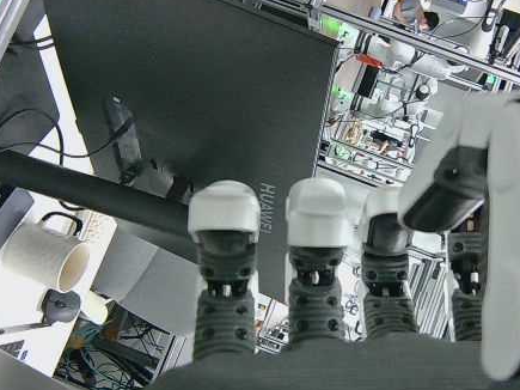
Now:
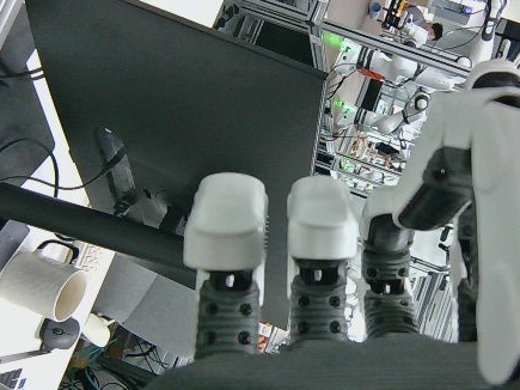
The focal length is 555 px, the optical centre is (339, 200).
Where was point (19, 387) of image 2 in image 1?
[22, 358]
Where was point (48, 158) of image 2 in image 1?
[54, 128]
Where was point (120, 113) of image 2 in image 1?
[129, 81]
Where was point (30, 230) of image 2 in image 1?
[35, 201]
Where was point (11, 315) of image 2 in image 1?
[15, 285]
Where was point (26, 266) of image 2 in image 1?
[31, 237]
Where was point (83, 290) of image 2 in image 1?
[85, 263]
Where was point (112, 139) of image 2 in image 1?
[120, 109]
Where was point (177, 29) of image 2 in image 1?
out of view
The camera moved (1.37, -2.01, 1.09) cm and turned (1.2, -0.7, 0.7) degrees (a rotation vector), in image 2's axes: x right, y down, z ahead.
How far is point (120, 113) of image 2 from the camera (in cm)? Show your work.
Same point in image 1: (129, 81)
Lens distortion: small
Corrected for the turn = (129, 81) rotated by (-1.2, 0.7, -0.7) degrees = (136, 96)
Parallax in y = 96 - 113 = -17 px
Pixels from centre = 96 - 200 = -104 px
Depth = (focal length × move down - pixels from centre × move ahead) / parallax = (555 × (-2.01) - (-104) × 1.09) / (-17) = (-1115.55 - (-113.36)) / (-17) = -1002.19 / (-17) = 59.0 cm
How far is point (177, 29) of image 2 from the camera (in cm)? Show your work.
Same point in image 1: out of view, so can't triangulate
Depth ≈ 49.4 cm
